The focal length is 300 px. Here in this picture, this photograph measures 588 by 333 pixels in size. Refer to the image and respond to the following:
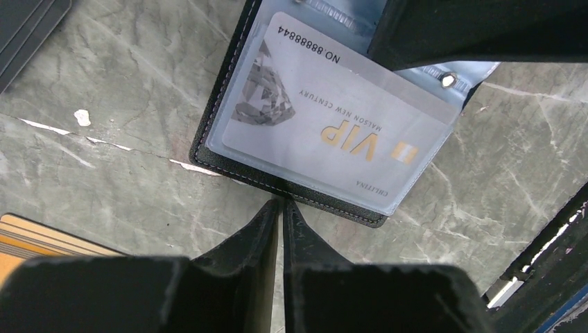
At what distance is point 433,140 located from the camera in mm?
130

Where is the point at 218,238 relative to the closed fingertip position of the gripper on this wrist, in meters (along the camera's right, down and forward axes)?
(-0.033, 0.019, 0.008)

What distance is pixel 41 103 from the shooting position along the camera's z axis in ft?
0.385

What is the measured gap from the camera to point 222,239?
159 mm

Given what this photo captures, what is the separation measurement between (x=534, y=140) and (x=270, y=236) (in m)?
0.145

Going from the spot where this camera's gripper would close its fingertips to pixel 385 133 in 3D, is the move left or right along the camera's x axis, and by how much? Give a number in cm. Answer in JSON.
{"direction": "right", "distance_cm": 4.5}

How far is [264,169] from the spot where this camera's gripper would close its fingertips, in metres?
0.026

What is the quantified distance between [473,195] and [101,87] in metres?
0.188

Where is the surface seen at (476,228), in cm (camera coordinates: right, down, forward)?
(10.9, 3.6, 17.7)

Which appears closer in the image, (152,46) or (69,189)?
(152,46)

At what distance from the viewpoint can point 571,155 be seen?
15.9 cm

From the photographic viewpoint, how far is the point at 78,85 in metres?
0.116

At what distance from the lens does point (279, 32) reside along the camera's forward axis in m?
0.105

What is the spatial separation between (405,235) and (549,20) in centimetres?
12.5

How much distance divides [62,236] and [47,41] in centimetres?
9.1

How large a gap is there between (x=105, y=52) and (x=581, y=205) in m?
0.259

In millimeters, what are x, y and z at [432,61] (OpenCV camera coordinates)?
(46, -35, 98)

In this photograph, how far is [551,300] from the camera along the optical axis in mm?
216

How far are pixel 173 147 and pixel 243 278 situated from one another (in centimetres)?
9.3

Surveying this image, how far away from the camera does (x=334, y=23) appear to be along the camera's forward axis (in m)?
0.110

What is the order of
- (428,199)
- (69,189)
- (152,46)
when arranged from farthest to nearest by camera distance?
1. (428,199)
2. (69,189)
3. (152,46)

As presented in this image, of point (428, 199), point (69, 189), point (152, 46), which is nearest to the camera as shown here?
point (152, 46)

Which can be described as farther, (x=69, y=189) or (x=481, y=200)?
(x=481, y=200)

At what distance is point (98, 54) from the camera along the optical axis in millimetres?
112

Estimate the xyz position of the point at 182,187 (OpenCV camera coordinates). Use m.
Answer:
(-0.052, 0.009, 0.142)

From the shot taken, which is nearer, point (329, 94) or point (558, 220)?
point (329, 94)

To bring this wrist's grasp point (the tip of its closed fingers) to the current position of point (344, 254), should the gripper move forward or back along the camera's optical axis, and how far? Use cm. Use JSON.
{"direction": "forward", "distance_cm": 2.4}
